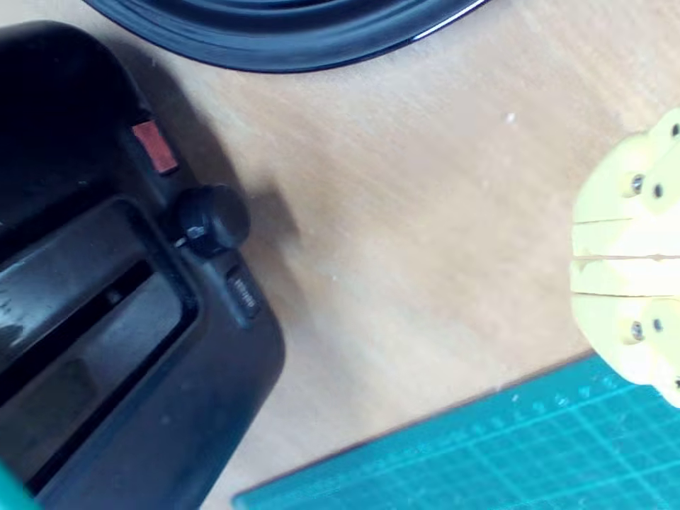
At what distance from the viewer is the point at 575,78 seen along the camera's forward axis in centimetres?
23.9

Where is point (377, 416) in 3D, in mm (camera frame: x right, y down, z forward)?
(27, 116, 378)

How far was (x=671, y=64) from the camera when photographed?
225 mm

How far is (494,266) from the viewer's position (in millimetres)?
292

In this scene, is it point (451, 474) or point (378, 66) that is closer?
point (378, 66)

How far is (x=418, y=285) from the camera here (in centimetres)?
31.4

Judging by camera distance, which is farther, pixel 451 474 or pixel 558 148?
pixel 451 474

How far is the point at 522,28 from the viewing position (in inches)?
9.32

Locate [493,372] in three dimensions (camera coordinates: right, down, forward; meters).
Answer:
(0.091, 0.070, 0.325)

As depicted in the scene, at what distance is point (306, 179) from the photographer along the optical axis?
306 mm

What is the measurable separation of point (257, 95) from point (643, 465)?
0.30 metres

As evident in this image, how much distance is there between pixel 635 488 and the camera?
32.9cm

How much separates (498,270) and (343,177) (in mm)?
97

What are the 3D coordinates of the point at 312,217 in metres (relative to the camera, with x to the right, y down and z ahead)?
(-0.016, -0.023, 0.316)

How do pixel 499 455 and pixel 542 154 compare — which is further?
pixel 499 455

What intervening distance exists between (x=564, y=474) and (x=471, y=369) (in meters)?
0.09

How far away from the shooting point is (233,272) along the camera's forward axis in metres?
0.28

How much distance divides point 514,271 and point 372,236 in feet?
0.25

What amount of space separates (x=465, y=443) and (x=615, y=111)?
0.22m

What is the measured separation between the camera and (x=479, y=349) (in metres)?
0.32

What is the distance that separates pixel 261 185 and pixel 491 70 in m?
0.14
